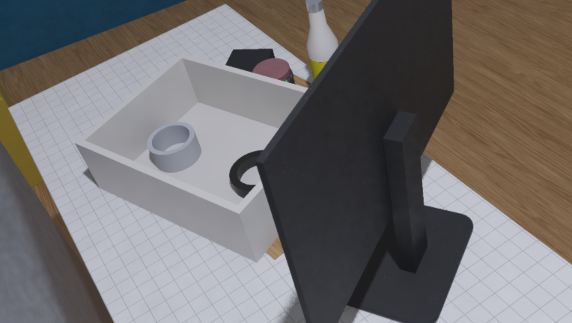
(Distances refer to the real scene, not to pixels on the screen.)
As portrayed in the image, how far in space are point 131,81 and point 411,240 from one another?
34.33 inches

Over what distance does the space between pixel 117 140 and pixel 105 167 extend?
0.299 ft

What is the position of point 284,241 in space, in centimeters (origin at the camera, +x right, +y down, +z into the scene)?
(-0.2, 7.8, 63.5)

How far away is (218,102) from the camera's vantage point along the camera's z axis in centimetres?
137.3

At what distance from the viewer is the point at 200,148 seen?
129.3cm

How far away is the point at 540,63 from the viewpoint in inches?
107.65

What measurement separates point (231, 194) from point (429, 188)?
354 mm

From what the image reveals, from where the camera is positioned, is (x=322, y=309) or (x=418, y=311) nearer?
(x=322, y=309)

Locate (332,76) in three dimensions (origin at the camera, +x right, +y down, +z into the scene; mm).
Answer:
(47, -85, 652)

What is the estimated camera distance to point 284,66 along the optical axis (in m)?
1.28

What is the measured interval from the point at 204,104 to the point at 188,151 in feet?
0.63

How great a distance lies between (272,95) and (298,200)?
62.6 cm

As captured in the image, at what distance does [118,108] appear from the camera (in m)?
1.25

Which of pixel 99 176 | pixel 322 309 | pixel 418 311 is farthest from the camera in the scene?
pixel 99 176

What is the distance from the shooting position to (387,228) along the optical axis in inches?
41.58

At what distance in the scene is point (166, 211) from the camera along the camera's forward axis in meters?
1.16

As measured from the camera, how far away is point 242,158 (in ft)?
4.01

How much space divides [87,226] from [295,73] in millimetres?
546

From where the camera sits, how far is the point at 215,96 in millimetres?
1364

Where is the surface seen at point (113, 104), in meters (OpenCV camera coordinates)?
(-0.393, -0.130, 1.488)

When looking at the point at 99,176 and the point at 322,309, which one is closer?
the point at 322,309

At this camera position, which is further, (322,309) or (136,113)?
(136,113)

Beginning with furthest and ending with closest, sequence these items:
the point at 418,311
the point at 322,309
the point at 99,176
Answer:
the point at 99,176
the point at 418,311
the point at 322,309
